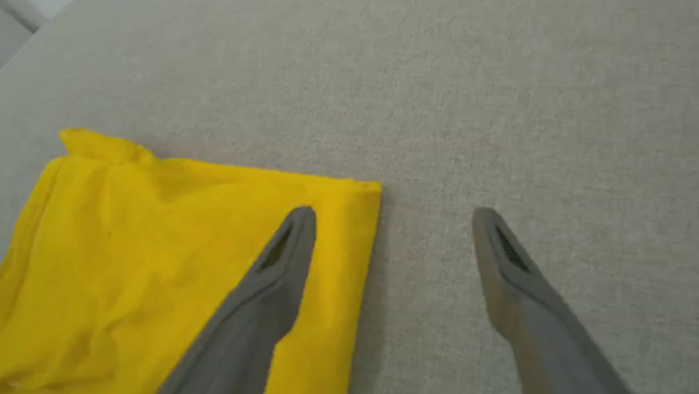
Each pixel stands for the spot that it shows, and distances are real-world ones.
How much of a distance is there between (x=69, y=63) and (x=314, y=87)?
1.142 ft

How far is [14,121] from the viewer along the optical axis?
16.42 inches

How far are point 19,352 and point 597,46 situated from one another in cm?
36.4

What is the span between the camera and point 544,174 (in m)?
0.19

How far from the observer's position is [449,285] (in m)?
0.18

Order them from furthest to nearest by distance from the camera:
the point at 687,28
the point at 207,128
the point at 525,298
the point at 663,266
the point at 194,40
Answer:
the point at 194,40, the point at 207,128, the point at 687,28, the point at 663,266, the point at 525,298

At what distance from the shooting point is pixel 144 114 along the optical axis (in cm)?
33.5

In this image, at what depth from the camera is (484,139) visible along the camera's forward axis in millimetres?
209

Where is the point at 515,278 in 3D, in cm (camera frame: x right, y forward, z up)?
(3.5, 8.1, -1.7)

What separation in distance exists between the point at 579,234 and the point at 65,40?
24.18 inches

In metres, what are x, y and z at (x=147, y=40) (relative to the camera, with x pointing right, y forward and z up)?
(-0.211, 0.426, 0.164)

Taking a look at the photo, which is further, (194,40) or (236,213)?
(194,40)

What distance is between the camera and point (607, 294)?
0.15 m

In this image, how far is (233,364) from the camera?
70mm

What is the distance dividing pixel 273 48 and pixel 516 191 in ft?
0.77

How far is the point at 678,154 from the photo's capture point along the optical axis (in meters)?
0.17

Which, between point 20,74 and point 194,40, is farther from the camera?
point 20,74
